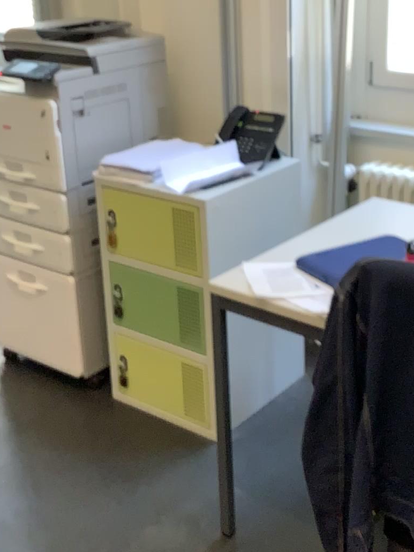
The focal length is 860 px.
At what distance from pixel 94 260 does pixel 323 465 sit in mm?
1429

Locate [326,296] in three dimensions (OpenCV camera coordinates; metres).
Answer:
(0.28, 0.05, 2.01)

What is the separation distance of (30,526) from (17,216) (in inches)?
41.2

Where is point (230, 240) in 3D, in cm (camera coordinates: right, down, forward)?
(7, -11, 259)

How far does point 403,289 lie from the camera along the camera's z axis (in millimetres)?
1543

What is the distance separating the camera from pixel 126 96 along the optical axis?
2943mm

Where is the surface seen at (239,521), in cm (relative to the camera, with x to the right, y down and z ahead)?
(9, 66, 244)

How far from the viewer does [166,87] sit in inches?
124

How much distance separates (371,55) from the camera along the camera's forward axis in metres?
3.17

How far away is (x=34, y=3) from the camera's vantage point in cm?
391

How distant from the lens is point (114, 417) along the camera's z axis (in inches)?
115

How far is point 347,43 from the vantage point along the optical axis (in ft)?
10.2

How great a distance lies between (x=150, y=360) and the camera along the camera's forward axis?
9.53ft

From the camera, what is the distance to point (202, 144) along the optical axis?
310 centimetres
